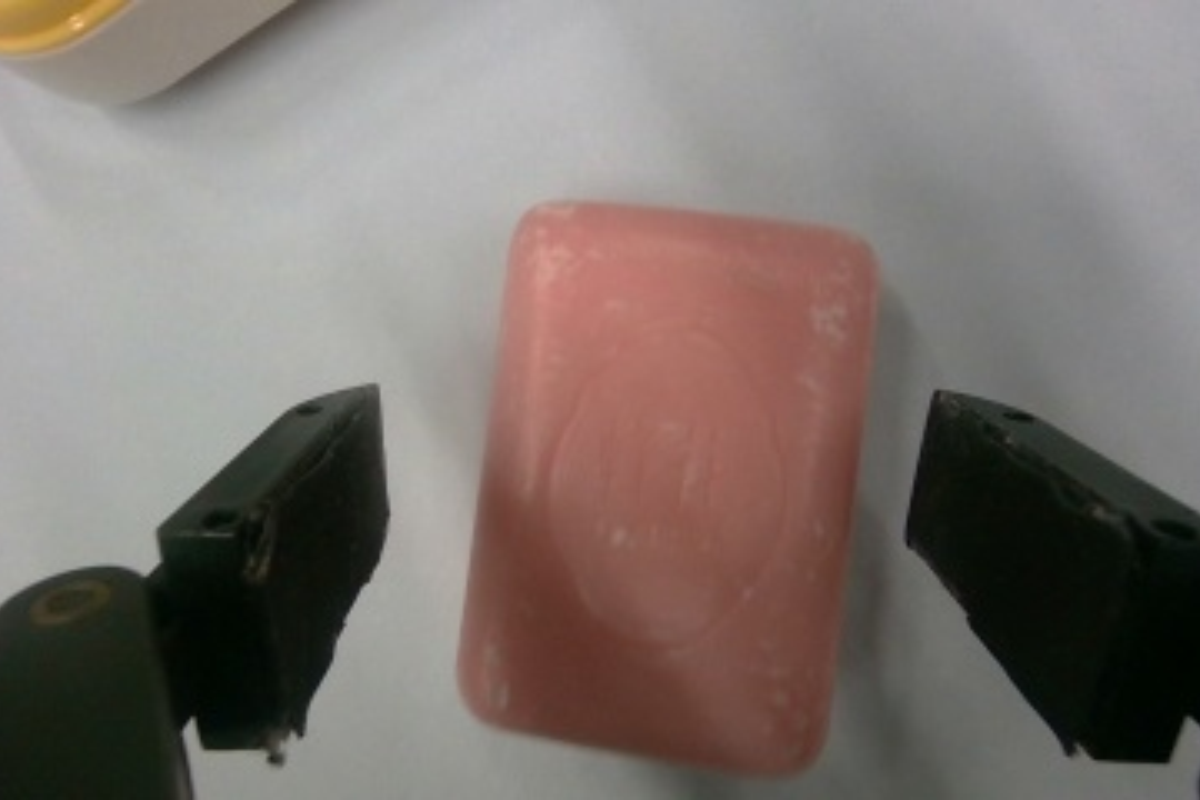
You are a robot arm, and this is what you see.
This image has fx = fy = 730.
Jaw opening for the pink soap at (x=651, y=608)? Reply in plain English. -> The real width of the pink soap at (x=651, y=608) is roughly 2.0 inches.
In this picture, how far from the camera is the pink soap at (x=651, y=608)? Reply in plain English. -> The pink soap at (x=651, y=608) sits 3.8 inches from the camera.
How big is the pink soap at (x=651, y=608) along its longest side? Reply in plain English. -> Measured end to end, the pink soap at (x=651, y=608) is approximately 2.9 inches.
